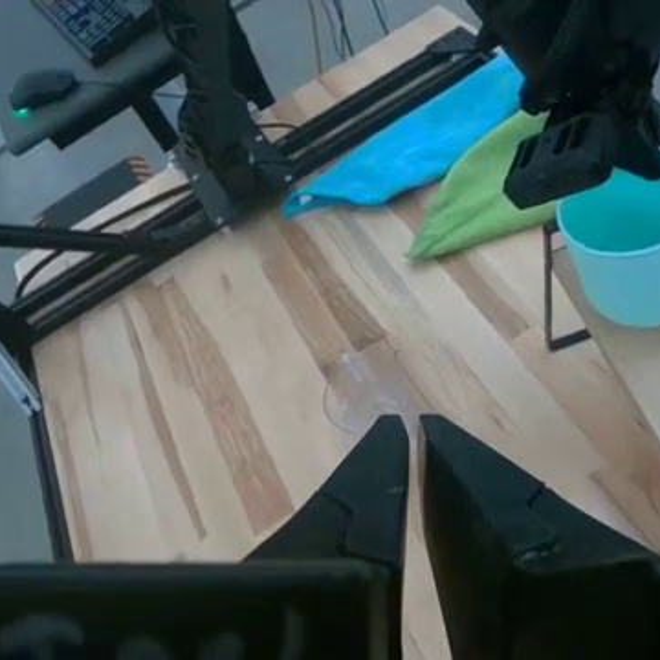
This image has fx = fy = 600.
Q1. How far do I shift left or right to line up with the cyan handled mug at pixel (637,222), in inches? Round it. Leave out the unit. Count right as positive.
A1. 7

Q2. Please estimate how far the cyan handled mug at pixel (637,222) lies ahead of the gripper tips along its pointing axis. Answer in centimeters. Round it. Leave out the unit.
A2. 30

